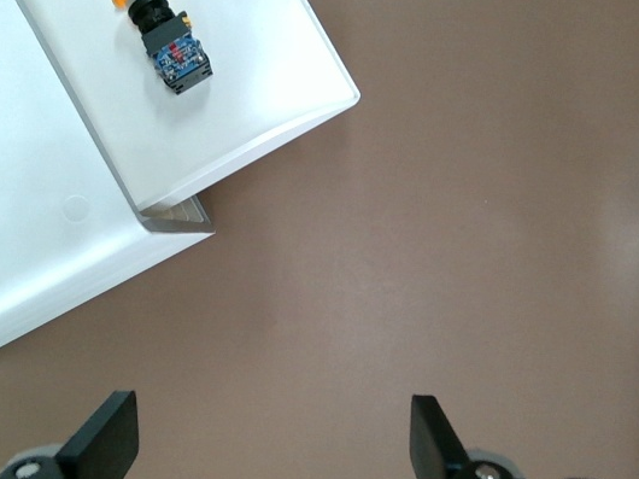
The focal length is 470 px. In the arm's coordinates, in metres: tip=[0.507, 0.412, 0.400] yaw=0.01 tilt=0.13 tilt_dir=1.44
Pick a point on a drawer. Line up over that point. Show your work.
Drawer: at (245, 77)
Going straight down, the gripper lands at: (291, 289)
Offset right in the picture ≈ -0.030 m
Offset up in the picture ≈ 0.183 m
Picture right, in the arm's axes = (cos(yaw), sin(yaw)) = (cos(0.01), sin(0.01)) = (1.000, 0.010)
Picture up, in the arm's axes = (-sin(yaw), cos(yaw)) = (-0.010, 1.000)
Move = offset right · picture right + offset up · picture up = -0.030 · (1.000, 0.010) + 0.183 · (-0.010, 1.000) = (-0.032, 0.183) m
Goal = tip + move = (0.507, 0.412) + (-0.032, 0.183) = (0.475, 0.595) m
Length of the move = √((-0.032)² + 0.183²) = 0.186 m
Lined up before the move (within 0.02 m)? 0.186 ≥ 0.02, so no
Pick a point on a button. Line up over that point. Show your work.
Button: at (162, 36)
Going straight down, the gripper lands at: (291, 289)
Offset right in the picture ≈ -0.085 m
Offset up in the picture ≈ 0.203 m
Picture right, in the arm's axes = (cos(yaw), sin(yaw)) = (cos(0.01), sin(0.01)) = (1.000, 0.010)
Picture up, in the arm's axes = (-sin(yaw), cos(yaw)) = (-0.010, 1.000)
Move = offset right · picture right + offset up · picture up = -0.085 · (1.000, 0.010) + 0.203 · (-0.010, 1.000) = (-0.087, 0.202) m
Goal = tip + move = (0.507, 0.412) + (-0.087, 0.202) = (0.420, 0.614) m
Length of the move = √((-0.087)² + 0.202²) = 0.220 m
Lined up before the move (within 0.02 m)? 0.220 ≥ 0.02, so no
